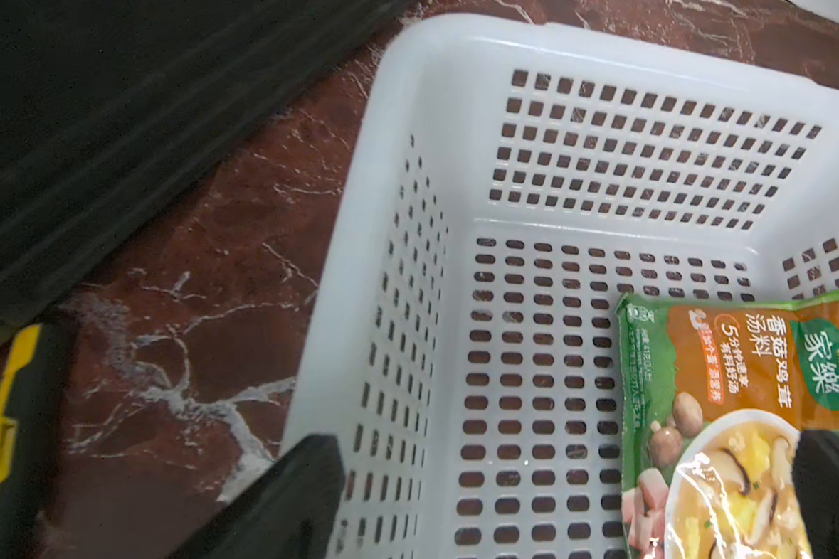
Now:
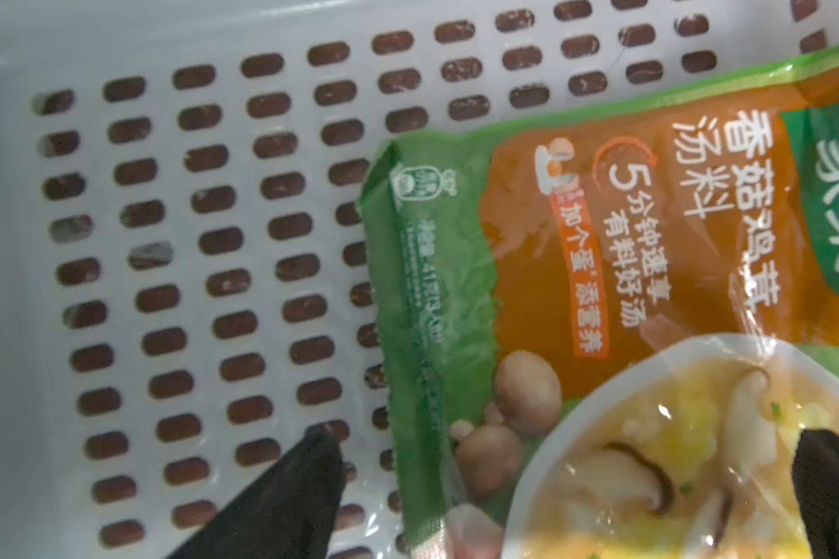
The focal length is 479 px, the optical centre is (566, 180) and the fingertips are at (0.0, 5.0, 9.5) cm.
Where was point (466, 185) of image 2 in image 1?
[658, 319]
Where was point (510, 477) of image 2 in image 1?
[675, 457]
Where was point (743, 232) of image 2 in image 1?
[776, 367]
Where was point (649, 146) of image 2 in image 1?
[737, 320]
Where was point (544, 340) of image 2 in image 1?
[695, 390]
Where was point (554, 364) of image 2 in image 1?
[699, 402]
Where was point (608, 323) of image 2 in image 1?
[723, 389]
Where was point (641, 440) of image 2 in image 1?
[736, 450]
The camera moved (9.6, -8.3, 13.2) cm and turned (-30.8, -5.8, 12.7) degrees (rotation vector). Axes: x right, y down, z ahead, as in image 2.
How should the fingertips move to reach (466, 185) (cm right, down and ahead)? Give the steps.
Same point in image 1: (658, 319)
Lens distortion: small
Without the rotation = (658, 319) rotated by (30.8, 5.8, -12.7) degrees = (711, 27)
Disparity in x = 711 − 466 = 245 px
Pixels from centre = 711 − 566 = 145 px
Depth = (focal length × move right − pixels from centre × move ahead) / disparity = (479 × 9.6 − 145 × 13.2) / 245 = (4598.4 − 1914) / 245 = 2684.4 / 245 = 11.0 cm
Right of the camera = (x − centre x) × depth / focal length = (466 − 566) × 11.0 / 479 = -2.3 cm
Down from the camera = (y − centre y) × depth / focal length = (185 − 180) × 11.0 / 479 = 0.1 cm
Offset = (right, down, depth) − fingertips = (-2.3, 0.1, 11.0) − (0.0, 5.0, 9.5) = (-2.3, -4.9, 1.5) cm
Between the fingers? no
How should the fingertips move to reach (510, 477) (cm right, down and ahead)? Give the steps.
Same point in image 1: (675, 457)
Lens distortion: small
Without the rotation = (675, 457) rotated by (30.8, 5.8, -12.7) degrees = (737, 147)
Disparity in y = 147 − 477 = -330 px
Pixels from centre = 147 − 180 = -33 px
Depth = (focal length × move down − pixels from centre × move ahead) / disparity = (479 × (-8.3) − (-33) × 13.2) / (-330) = (-3975.7 − (-435.6)) / (-330) = -3540.1 / (-330) = 10.7 cm
Right of the camera ≈ -1.3 cm
Down from the camera ≈ 6.2 cm
Offset = (right, down, depth) − fingertips = (-1.3, 6.2, 10.7) − (0.0, 5.0, 9.5) = (-1.3, 1.2, 1.2) cm
Between the fingers? maybe
